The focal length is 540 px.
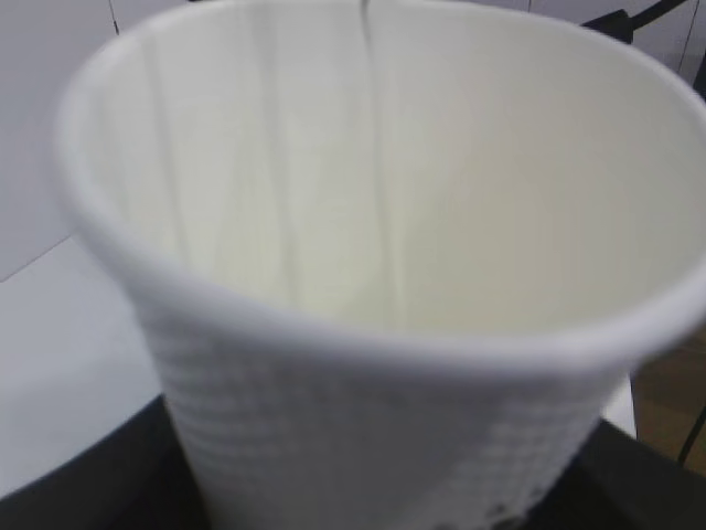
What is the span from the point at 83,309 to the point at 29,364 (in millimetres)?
74

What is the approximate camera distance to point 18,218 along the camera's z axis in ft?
1.814

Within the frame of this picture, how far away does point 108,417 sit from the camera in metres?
0.405

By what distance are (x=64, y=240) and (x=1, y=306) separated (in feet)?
0.395

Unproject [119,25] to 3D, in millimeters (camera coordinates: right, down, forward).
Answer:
(-253, -239, 593)

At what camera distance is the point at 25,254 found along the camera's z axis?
571 millimetres

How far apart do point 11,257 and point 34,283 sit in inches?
1.52

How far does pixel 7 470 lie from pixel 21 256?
0.270m

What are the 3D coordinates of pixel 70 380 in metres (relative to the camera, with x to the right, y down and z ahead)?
(-0.227, 0.107, 0.438)

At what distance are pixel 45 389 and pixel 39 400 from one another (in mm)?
12

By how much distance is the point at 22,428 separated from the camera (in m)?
0.397

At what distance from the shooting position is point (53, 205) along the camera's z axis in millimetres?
585

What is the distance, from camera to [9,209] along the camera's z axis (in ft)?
1.766

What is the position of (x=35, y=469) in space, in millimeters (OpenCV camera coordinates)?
(-213, 150, 367)

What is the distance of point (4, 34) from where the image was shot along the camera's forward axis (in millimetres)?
482

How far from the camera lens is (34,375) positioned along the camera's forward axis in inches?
17.39

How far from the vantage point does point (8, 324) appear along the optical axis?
0.497m
